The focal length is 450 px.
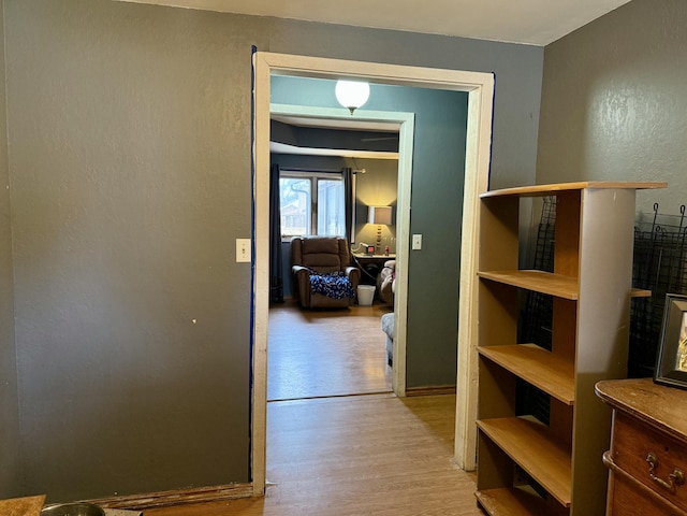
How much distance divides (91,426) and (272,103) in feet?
7.17

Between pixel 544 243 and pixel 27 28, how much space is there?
96.7 inches

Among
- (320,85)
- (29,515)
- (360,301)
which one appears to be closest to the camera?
(29,515)

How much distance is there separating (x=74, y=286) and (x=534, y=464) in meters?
2.00

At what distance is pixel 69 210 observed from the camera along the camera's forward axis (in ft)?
6.21

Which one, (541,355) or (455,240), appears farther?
(455,240)

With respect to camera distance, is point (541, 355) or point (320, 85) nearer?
point (541, 355)

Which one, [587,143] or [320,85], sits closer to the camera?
[587,143]

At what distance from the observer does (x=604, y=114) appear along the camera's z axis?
1.93 metres

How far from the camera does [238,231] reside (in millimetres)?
2064

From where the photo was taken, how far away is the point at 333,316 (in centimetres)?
601

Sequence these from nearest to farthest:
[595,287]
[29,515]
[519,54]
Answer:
[29,515] → [595,287] → [519,54]

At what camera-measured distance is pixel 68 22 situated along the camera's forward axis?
1.83 metres

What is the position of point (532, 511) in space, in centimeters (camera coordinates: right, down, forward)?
(83, 110, 198)

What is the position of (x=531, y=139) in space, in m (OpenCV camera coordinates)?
(0.98, -0.62, 2.37)

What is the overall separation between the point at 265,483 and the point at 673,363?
1822 millimetres

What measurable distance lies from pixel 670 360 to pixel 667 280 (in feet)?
1.39

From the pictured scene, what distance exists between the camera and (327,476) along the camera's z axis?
233 centimetres

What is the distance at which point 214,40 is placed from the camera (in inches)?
77.1

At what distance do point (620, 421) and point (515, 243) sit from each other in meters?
1.03

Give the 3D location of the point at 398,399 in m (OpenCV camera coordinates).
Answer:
(0.40, 1.03, 3.31)

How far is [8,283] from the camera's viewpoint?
181cm

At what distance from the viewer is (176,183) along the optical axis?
6.51 feet
